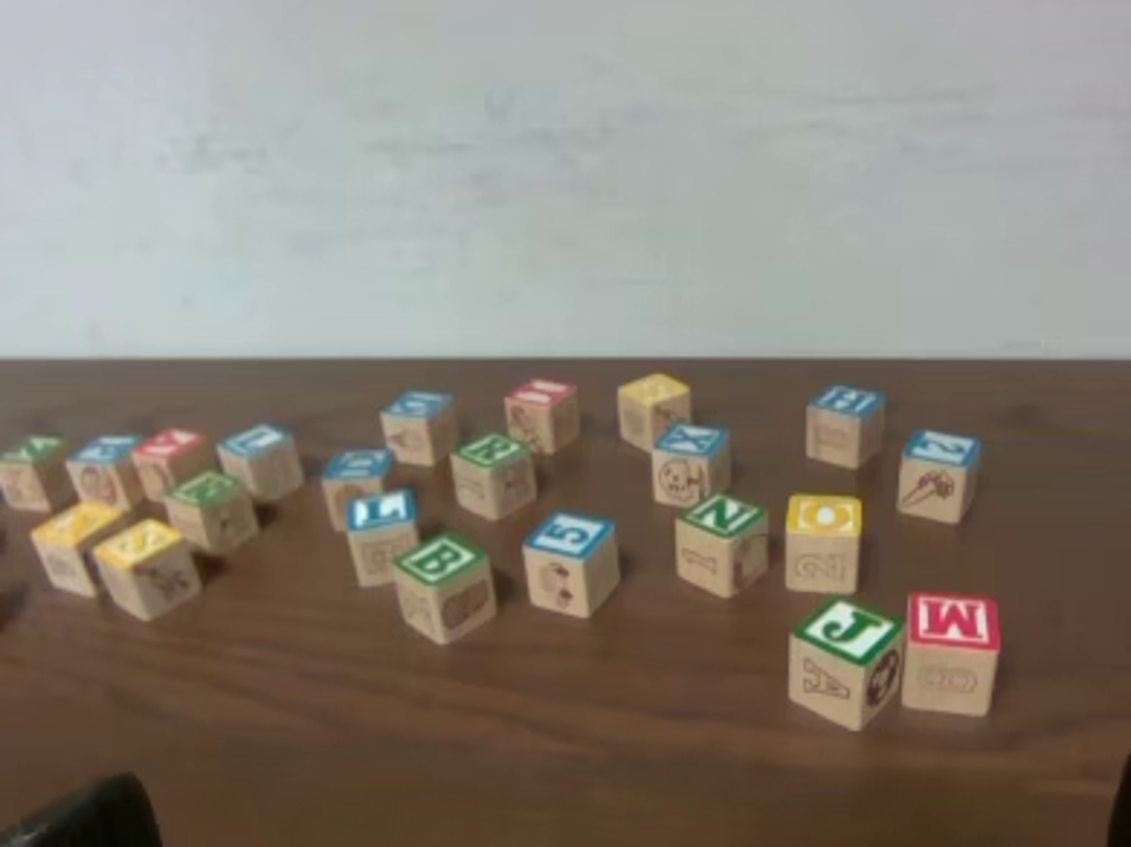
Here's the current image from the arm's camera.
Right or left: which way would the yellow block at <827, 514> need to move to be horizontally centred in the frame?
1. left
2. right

1

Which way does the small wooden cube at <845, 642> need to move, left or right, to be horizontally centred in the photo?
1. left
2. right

1

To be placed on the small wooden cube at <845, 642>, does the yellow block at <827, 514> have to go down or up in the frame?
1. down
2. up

1

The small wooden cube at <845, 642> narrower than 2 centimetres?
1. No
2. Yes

1

